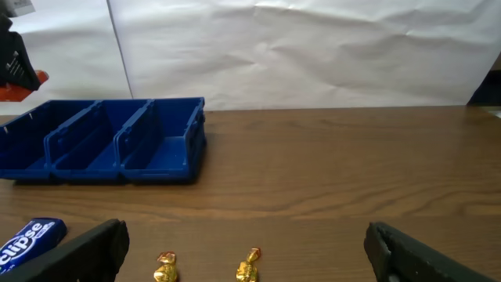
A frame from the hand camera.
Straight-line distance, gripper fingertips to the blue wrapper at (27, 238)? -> 30.4 centimetres.
